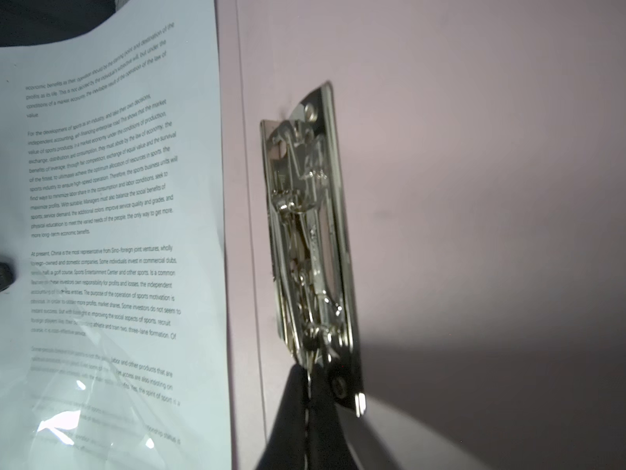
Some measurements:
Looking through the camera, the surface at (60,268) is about 0.18 meters away.
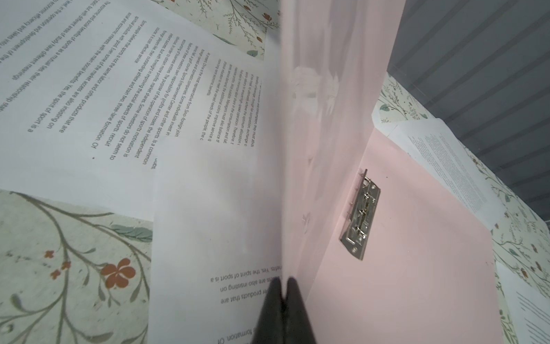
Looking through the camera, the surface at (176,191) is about 0.17 meters away.
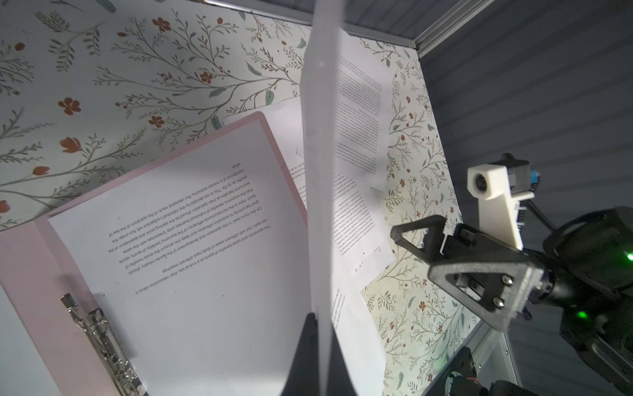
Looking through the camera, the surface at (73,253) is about 0.21 meters away.
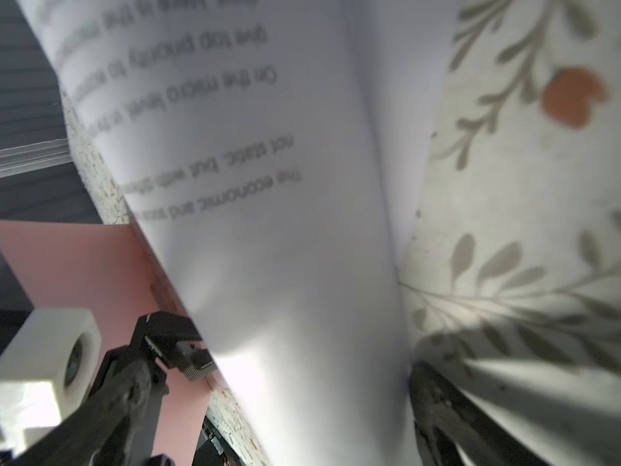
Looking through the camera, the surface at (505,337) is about 0.08 meters away.
